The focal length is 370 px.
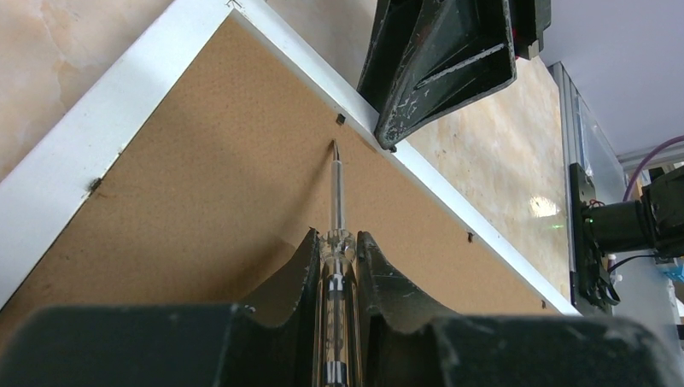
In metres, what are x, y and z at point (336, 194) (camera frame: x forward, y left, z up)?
(0.160, 0.003, 0.000)

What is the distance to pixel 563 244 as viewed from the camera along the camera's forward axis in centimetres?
43.9

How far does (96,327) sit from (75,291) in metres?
0.090

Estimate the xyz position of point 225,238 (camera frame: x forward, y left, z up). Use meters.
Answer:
(0.138, 0.044, -0.017)

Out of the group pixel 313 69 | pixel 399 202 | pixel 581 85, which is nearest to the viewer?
pixel 313 69

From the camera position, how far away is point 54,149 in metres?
0.105

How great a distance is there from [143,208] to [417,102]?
5.60 inches

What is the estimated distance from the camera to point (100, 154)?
0.371ft

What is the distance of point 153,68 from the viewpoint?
130mm

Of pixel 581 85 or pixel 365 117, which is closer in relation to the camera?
pixel 365 117

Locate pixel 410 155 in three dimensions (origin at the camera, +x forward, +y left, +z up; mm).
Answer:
(224, -41, 23)

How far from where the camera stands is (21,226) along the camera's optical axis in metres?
0.097

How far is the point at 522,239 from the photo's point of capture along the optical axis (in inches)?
14.37

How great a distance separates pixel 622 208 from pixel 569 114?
0.209 m

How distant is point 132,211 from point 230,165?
4.0 centimetres

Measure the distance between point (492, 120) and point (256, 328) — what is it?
0.393 m

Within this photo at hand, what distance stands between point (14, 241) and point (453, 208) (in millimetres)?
218

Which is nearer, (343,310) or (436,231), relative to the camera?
(343,310)

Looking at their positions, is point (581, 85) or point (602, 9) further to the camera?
point (581, 85)

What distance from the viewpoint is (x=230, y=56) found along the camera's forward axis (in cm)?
15.7

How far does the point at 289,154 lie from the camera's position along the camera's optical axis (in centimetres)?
16.7

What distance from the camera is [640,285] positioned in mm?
627

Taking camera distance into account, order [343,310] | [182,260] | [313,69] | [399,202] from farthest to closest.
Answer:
[399,202] > [313,69] > [182,260] > [343,310]
